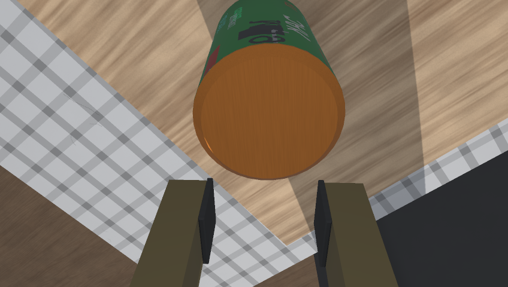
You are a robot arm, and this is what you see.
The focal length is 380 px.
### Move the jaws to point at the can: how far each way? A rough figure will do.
Right 0 mm, up 29 mm.

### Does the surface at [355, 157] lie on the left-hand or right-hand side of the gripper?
Right.

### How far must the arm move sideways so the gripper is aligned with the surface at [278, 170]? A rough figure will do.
Right 6 mm.

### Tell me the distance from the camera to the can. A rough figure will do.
About 154 mm.

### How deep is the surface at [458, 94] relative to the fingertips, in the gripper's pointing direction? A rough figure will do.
About 159 mm.

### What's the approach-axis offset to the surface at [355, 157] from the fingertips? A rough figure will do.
About 156 mm.

